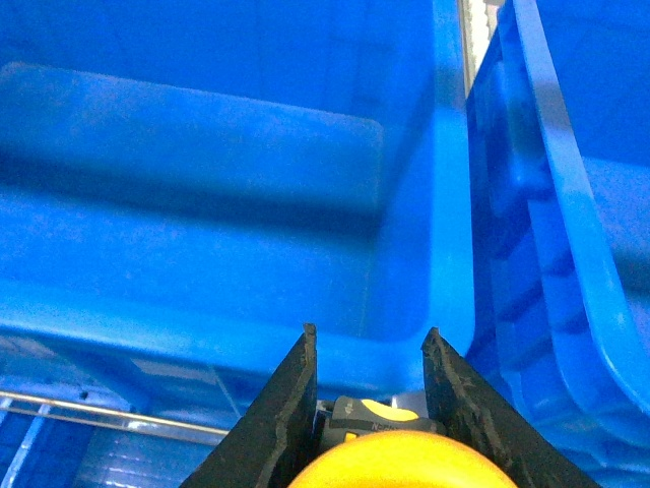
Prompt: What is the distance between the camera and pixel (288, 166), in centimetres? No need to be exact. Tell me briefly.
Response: The z-distance from the camera to pixel (288, 166) is 38 centimetres.

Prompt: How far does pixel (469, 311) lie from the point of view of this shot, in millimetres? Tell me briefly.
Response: The estimated depth of pixel (469, 311) from the camera is 132 millimetres.

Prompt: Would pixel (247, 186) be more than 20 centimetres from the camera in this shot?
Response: Yes.

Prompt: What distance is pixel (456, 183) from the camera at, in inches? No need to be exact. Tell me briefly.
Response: Along the camera's viewing axis, pixel (456, 183) is 6 inches out.

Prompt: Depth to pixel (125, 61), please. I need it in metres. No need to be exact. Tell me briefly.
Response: In camera coordinates, pixel (125, 61) has a depth of 0.40 metres.

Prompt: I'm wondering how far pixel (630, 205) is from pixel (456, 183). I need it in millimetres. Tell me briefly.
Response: A straight line from pixel (456, 183) to pixel (630, 205) would be 337 millimetres long.

